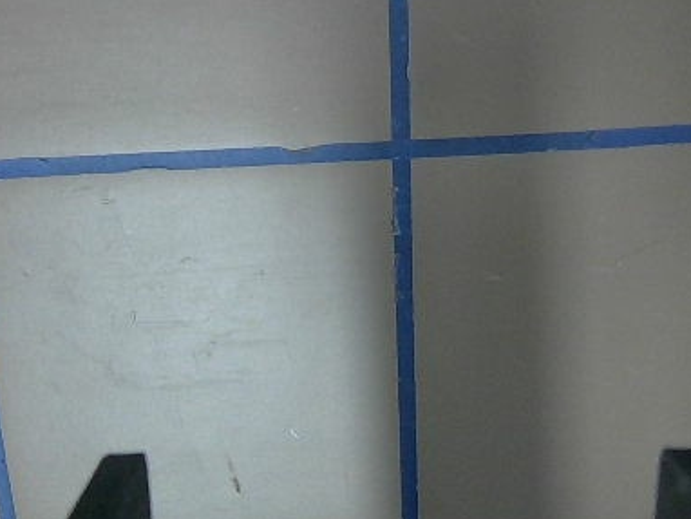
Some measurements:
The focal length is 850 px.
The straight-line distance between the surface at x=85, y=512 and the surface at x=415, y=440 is 14.7 in.
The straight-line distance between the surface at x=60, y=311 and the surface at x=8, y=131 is 3.9 in.
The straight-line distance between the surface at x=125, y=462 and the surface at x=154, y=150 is 12.4 in.
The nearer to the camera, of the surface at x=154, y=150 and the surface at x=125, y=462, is the surface at x=125, y=462.
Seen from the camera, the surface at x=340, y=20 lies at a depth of 16.5 in.
